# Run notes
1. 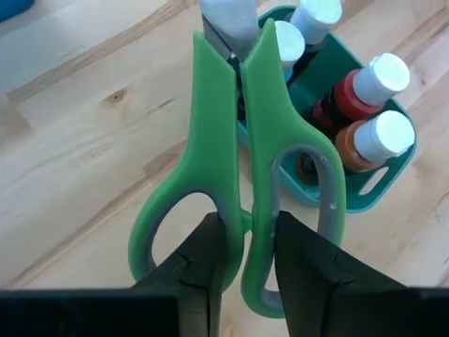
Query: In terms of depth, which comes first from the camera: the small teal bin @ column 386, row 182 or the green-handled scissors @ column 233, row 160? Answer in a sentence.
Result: The green-handled scissors are in front.
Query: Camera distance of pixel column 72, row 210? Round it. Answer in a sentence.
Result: The depth is 22 centimetres.
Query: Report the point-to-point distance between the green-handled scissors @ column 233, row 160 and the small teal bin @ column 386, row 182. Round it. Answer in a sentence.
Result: I get 17 centimetres.
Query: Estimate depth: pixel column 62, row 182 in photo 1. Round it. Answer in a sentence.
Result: Pixel column 62, row 182 in photo 1 sits about 23 centimetres away.
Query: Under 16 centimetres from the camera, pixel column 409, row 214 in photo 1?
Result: No
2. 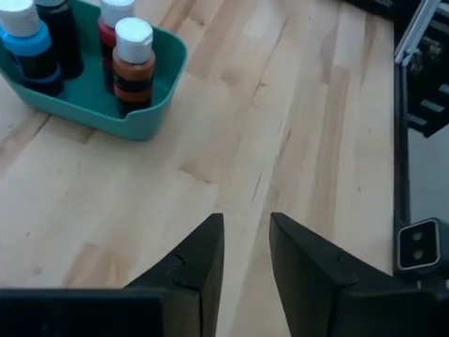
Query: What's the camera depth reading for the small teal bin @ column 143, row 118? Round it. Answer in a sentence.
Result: The small teal bin @ column 143, row 118 sits about 25 centimetres away.
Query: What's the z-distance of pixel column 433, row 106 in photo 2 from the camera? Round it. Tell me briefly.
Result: Somewhere near 62 centimetres.
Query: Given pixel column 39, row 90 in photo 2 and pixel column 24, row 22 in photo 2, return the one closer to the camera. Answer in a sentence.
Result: Pixel column 24, row 22 in photo 2 is closer to the camera.
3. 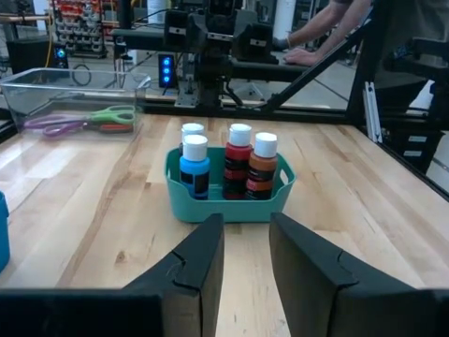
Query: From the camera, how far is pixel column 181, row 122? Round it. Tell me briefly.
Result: Looks like 68 centimetres.
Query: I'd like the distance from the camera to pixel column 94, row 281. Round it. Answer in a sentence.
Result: The camera is 28 centimetres from pixel column 94, row 281.
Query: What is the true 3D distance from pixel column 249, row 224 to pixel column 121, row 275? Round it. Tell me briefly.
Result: 16 centimetres or so.
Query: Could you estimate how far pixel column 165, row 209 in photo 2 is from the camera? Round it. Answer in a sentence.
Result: That's 27 centimetres.
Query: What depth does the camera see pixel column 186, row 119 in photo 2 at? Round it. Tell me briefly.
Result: About 32 centimetres.
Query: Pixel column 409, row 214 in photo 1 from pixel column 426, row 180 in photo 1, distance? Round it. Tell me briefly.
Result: Close to 4 centimetres.
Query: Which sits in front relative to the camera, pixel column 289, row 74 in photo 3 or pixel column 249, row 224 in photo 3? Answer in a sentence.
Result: It looks like pixel column 249, row 224 in photo 3 is nearer.
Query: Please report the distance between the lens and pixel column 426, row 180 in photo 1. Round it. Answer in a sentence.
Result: I'd estimate 30 centimetres.
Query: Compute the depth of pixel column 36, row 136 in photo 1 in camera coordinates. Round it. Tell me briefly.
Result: 23 centimetres from the camera.
